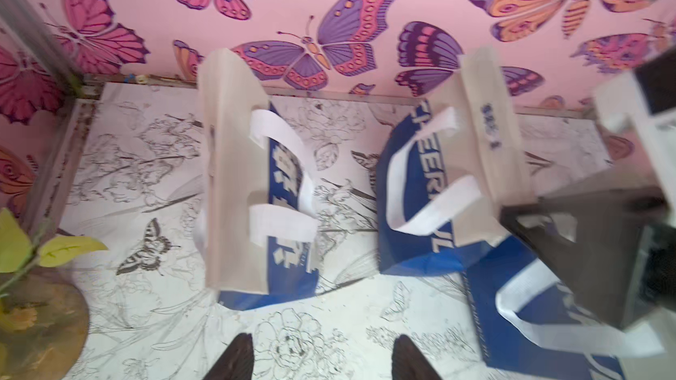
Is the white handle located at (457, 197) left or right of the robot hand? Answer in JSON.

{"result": "right"}

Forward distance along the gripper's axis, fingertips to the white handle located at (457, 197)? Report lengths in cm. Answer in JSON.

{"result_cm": 19.8}

